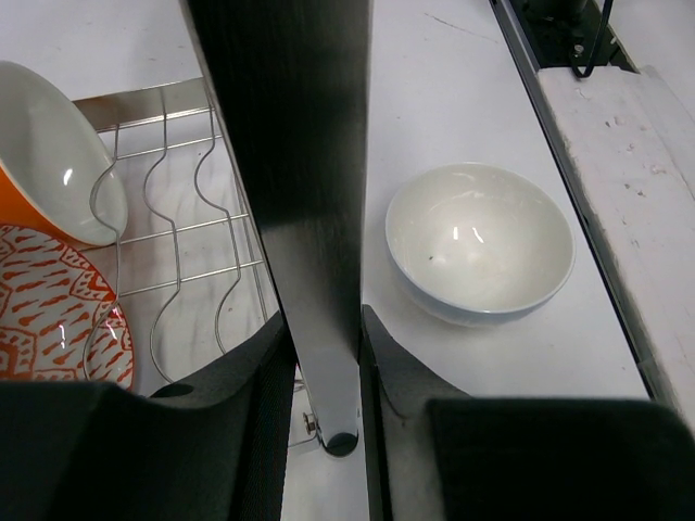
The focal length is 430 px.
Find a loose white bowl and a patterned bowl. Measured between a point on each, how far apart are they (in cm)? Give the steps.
Loose white bowl: at (478, 242), depth: about 32.5 cm
Patterned bowl: at (54, 315), depth: about 26.3 cm
Gap across the image: about 28.7 cm
Depth gap = 32.5 - 26.3 = 6.2 cm
Straight-line distance = sqrt(gap across the image^2 + depth gap^2) = sqrt(28.7^2 + 6.2^2) = 29.4 cm
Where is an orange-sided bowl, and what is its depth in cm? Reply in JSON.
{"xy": [49, 152], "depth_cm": 30.4}
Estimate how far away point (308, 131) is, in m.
0.061
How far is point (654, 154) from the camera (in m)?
0.386
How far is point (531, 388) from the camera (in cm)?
27.8
